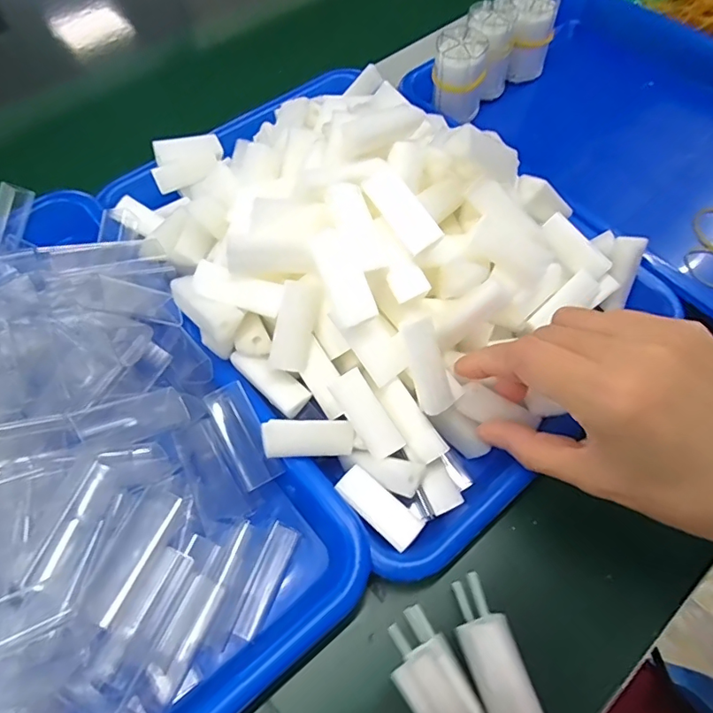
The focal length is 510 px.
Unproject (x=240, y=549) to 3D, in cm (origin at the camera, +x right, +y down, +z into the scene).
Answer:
(-5.8, 9.6, 25.4)

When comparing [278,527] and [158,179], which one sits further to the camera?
[158,179]

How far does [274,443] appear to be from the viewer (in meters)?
0.252

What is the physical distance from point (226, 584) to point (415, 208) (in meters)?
0.206

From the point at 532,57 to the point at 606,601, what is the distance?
0.411 m

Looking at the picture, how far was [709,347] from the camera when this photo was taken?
225 mm

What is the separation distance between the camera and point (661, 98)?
1.456ft

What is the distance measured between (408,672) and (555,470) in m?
0.111

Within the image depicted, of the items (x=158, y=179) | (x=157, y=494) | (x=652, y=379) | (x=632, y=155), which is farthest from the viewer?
(x=632, y=155)

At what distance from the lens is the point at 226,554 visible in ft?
0.827

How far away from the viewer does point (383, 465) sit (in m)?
0.254

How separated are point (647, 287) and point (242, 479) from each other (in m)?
0.268

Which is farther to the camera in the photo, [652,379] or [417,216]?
[417,216]

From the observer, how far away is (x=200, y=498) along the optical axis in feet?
0.849

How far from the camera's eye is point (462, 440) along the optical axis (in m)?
0.279

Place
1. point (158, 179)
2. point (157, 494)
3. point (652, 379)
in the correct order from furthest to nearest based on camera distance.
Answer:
1. point (158, 179)
2. point (157, 494)
3. point (652, 379)

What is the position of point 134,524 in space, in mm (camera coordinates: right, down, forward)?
(-105, 80, 243)

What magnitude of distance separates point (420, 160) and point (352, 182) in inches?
1.63

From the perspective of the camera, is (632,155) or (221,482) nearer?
(221,482)

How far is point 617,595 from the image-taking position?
27.3cm

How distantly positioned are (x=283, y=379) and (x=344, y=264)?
0.073 m

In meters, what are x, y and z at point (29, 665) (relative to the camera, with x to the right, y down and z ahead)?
(-0.132, 0.125, 0.207)

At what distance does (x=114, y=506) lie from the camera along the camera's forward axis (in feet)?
0.791
